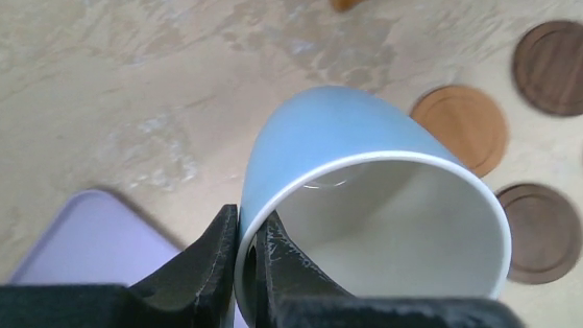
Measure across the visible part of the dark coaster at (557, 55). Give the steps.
True size: about 8.6 cm
Edges: (556, 21), (556, 114)
Apparent size = 114 - 21 = 93 px
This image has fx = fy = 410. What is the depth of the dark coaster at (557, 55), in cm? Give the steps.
Distance = focal length * true size / apparent size = 410 * 8.6 / 93 = 37.9 cm
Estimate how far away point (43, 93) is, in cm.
41.2
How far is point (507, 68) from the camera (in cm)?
37.9
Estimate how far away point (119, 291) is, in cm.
3.4
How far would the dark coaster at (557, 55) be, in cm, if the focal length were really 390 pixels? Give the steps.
Distance = focal length * true size / apparent size = 390 * 8.6 / 93 = 36.1 cm
